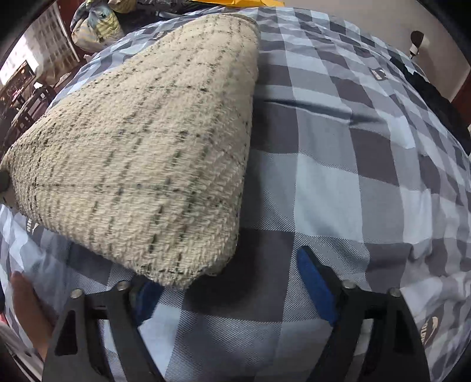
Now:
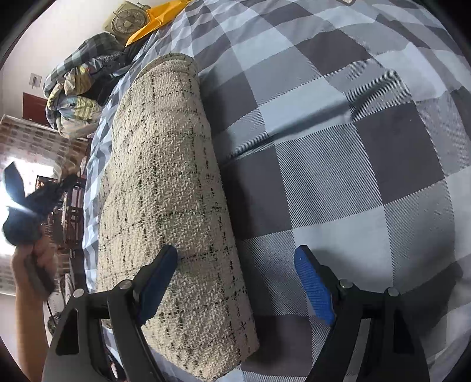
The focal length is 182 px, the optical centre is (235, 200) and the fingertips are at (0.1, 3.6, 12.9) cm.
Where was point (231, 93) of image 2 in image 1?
[275, 71]
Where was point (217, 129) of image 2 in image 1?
[259, 81]
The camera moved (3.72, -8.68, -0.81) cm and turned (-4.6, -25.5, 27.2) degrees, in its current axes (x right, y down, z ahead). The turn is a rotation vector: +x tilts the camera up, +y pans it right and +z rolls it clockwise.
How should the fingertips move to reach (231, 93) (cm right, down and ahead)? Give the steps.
Match in image 1: (275, 71)
Lens distortion: too large to triangulate
Depth by eye ~ 14.6 cm
Right of the camera ~ -0.4 cm
Down from the camera ~ -9.9 cm
Offset = (right, down, depth) - fingertips = (-0.4, -9.9, 14.6) - (0.1, 3.6, 12.9) = (-0.5, -13.5, 1.7) cm
Is that point where the fingertips would close? no
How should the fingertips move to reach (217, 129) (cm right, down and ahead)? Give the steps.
Match in image 1: (259, 81)
Lens distortion: too large to triangulate
Depth by eye ~ 14.8 cm
Right of the camera ~ -1.6 cm
Down from the camera ~ -6.2 cm
Offset = (right, down, depth) - fingertips = (-1.6, -6.2, 14.8) - (0.1, 3.6, 12.9) = (-1.7, -9.8, 1.9) cm
Is that point where the fingertips would close? no
